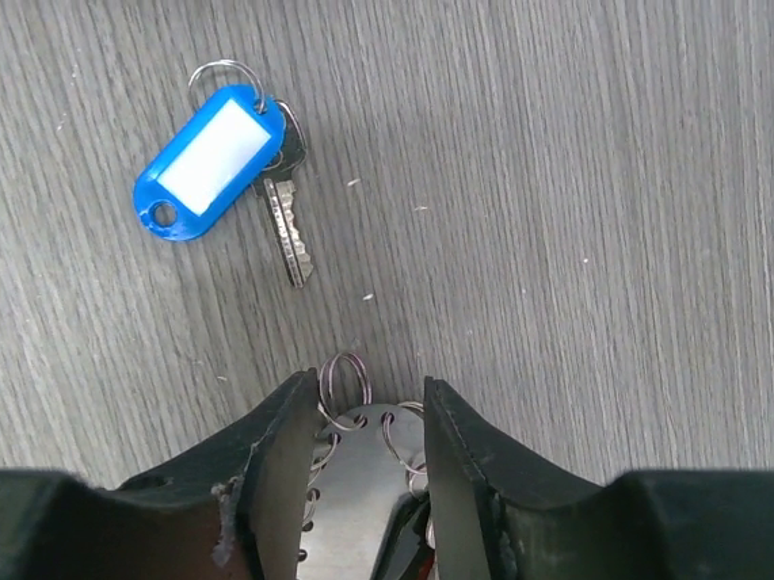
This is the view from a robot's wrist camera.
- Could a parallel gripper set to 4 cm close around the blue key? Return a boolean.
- True
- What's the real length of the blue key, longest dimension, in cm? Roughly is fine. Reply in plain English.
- Estimated 5 cm.
